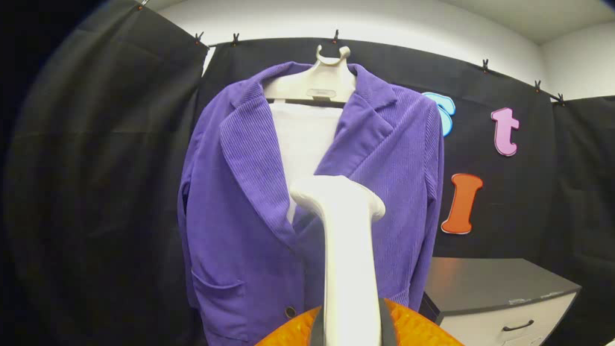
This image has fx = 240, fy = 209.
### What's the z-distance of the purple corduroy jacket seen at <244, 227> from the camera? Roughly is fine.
14 inches

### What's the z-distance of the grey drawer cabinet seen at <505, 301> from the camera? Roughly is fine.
12 inches

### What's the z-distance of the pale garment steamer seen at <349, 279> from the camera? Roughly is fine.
4 inches

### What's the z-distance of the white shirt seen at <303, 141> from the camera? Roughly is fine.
15 inches

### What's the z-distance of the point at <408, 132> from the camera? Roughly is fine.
14 inches

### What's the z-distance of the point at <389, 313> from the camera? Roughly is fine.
4 inches

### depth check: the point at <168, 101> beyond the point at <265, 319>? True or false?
true

